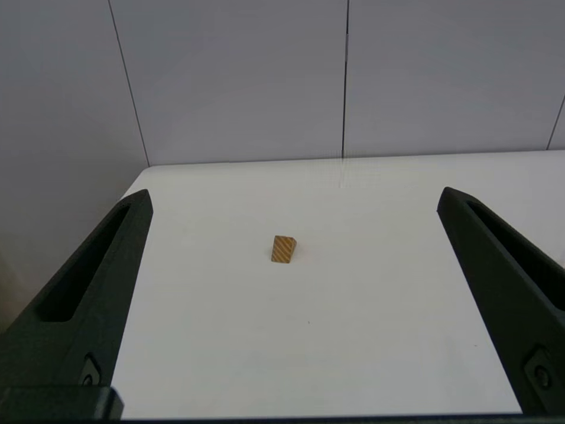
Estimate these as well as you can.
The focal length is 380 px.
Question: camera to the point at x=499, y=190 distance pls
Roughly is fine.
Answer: Estimated at 25 in.

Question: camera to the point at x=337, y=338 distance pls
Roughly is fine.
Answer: Estimated at 15 in.

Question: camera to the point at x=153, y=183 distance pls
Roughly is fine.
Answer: Estimated at 28 in.

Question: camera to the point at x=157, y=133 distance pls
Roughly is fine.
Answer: Estimated at 29 in.

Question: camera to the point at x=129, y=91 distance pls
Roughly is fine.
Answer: Estimated at 28 in.

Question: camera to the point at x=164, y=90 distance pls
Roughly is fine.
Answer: Estimated at 28 in.

